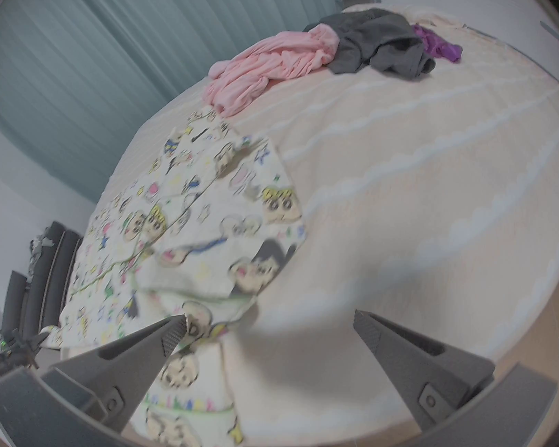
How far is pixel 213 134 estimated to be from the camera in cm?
28.0

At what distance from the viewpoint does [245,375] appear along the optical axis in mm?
94

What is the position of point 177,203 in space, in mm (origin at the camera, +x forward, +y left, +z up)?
(211, 133, 28)

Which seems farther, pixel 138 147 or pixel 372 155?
pixel 138 147

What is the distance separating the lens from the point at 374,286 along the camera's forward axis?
0.329 ft

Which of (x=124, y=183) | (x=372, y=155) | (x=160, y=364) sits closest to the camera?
(x=160, y=364)

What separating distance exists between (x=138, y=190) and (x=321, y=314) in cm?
38.3

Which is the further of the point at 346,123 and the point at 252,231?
the point at 346,123

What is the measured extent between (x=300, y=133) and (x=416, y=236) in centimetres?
16.5

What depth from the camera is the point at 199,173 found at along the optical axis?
21.8cm

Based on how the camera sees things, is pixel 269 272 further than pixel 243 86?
No

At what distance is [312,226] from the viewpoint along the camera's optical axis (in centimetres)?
13.4

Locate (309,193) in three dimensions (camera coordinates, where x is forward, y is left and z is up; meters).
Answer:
(0.151, -0.025, 0.025)

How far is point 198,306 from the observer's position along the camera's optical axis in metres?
0.11

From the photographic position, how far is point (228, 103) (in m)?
0.29

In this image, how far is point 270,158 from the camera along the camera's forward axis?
182 mm

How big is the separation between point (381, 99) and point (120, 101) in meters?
1.81

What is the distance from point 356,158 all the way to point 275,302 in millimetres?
140

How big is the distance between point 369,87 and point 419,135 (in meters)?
0.13

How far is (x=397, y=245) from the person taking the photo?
0.11 metres

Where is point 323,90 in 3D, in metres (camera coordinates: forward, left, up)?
(0.247, -0.074, 0.215)

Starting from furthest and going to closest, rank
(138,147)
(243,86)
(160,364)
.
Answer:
(138,147)
(243,86)
(160,364)

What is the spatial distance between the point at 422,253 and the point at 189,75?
64.95 inches
